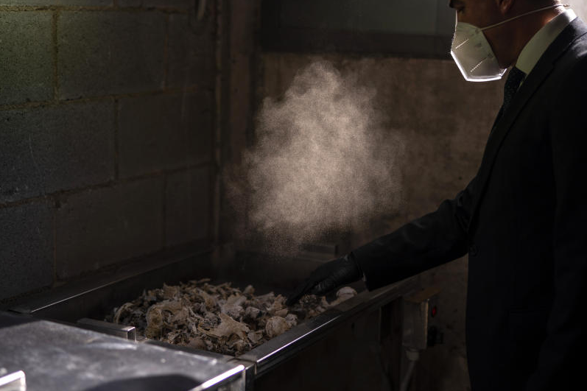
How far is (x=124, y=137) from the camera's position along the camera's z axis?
2.31 metres

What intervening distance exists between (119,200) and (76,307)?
1.42 ft

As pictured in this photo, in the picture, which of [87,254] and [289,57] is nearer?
[87,254]

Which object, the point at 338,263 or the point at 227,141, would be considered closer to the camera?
the point at 338,263

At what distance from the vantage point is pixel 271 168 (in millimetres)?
2619

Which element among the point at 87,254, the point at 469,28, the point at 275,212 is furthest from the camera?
the point at 275,212

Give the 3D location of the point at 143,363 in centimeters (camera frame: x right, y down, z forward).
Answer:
(-23, 25, 120)

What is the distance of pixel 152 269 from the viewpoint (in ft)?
7.27

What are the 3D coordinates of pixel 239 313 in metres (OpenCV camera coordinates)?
(-0.14, 0.30, 2.06)

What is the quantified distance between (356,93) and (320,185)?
311mm

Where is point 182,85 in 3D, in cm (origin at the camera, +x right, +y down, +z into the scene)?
(-35, -34, 250)

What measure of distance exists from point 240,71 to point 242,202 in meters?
0.44

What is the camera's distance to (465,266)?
7.98 feet

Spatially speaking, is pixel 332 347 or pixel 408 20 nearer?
pixel 332 347

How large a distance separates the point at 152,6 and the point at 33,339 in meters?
1.31

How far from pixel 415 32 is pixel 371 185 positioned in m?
0.49

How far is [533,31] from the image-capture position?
1444 millimetres

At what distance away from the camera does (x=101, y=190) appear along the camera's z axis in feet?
7.34

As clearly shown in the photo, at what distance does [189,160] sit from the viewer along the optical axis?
258 cm

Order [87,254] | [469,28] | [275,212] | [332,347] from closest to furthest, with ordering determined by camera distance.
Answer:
[469,28]
[332,347]
[87,254]
[275,212]

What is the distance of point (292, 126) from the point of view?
2605 mm

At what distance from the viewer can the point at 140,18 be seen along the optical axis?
231 cm

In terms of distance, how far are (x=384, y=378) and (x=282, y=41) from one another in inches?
45.1
